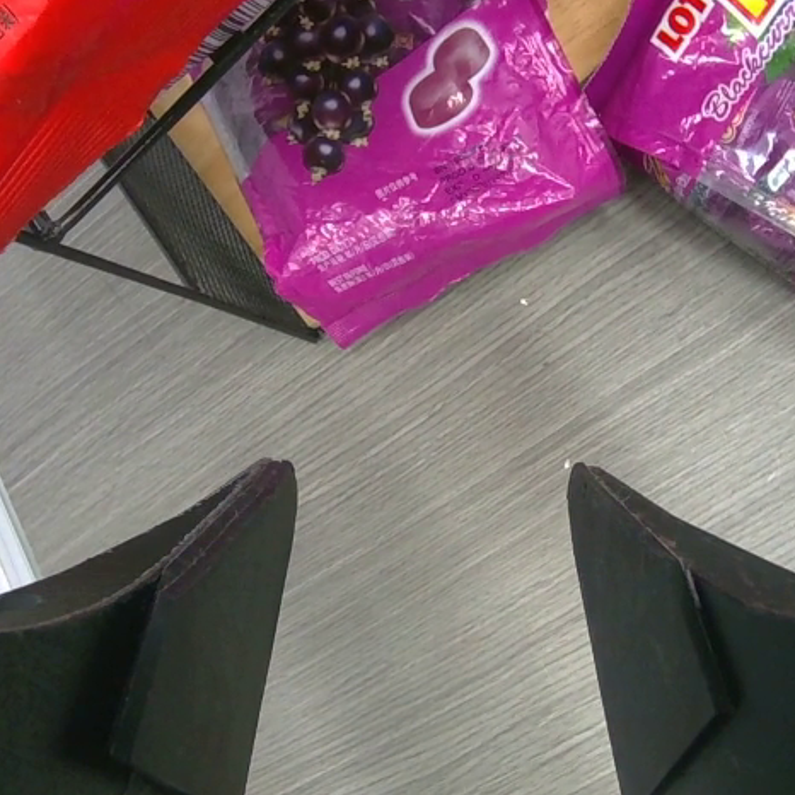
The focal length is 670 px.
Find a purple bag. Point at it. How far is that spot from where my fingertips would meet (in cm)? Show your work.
Where the fingertips would meet: pixel (430, 476), depth ~ 14.9 cm
Purple bag: pixel (412, 159), depth ~ 23.3 cm
Forward = object depth - fingertip depth = 23.3 - 14.9 = 8.4 cm
Right of the fingertips ~ -0.8 cm
Down from the fingertips ~ -10.0 cm
Straight-line distance = sqrt(forward**2 + right**2 + down**2) = sqrt(8.4**2 + (-0.8)**2 + (-10.0)**2) = 13.1 cm
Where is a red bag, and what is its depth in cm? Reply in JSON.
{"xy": [24, 79], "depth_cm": 11.5}
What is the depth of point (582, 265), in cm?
28.8
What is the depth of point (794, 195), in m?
0.210
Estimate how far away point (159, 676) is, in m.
0.078
